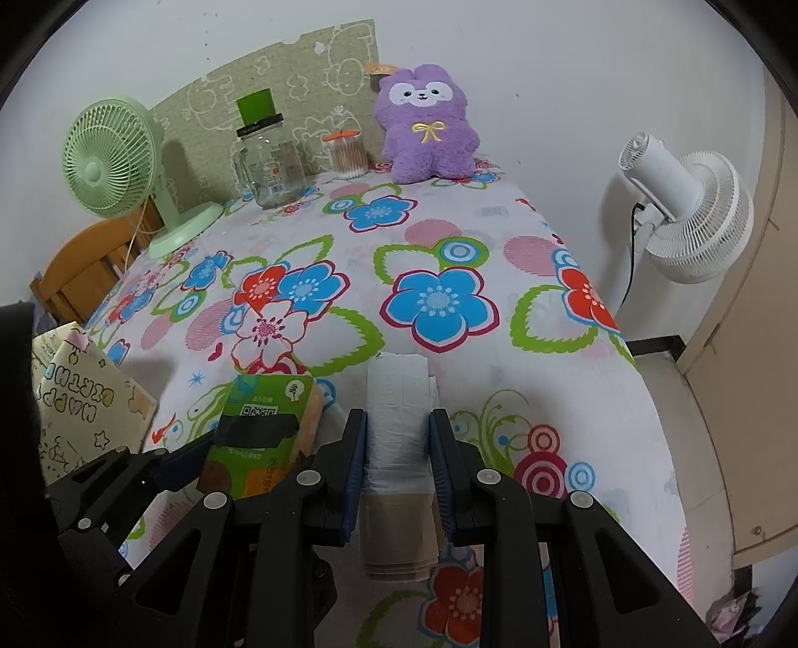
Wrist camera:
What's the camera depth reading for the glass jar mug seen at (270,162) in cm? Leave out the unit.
35.7

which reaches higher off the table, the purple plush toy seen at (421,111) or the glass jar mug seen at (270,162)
purple plush toy

